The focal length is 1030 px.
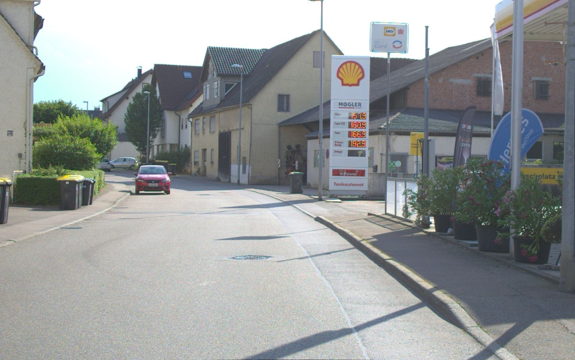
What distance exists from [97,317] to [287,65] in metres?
64.2

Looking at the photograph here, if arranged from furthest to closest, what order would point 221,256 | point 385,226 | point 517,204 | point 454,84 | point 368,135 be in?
point 454,84 > point 368,135 > point 385,226 > point 221,256 > point 517,204

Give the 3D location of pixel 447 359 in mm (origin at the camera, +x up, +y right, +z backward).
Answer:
(-1439, 1281, -8126)

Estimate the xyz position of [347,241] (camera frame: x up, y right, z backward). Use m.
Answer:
(-1.27, 1.22, -20.17)

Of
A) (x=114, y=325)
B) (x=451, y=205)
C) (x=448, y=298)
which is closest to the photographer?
(x=114, y=325)

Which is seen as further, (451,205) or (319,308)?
(451,205)

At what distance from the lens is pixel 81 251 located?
17.9 m

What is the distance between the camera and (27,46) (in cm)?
3863

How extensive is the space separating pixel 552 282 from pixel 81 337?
5.83 meters

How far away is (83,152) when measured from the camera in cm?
4951

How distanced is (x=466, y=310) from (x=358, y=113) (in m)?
35.0

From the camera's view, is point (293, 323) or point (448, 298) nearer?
point (293, 323)

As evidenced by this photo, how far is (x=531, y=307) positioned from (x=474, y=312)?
1.97 feet

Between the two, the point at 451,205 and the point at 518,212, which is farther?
the point at 451,205

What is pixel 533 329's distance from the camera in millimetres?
9257

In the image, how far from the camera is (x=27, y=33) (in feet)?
126

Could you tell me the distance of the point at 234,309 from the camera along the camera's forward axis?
35.9 ft

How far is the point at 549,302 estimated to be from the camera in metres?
10.5

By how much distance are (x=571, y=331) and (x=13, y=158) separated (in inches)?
1269

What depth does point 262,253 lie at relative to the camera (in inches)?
695

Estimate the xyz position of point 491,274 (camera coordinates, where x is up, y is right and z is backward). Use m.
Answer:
(-1.24, 2.63, -13.10)

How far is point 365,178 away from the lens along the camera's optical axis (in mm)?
44790

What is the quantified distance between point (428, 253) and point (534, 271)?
11.0 ft
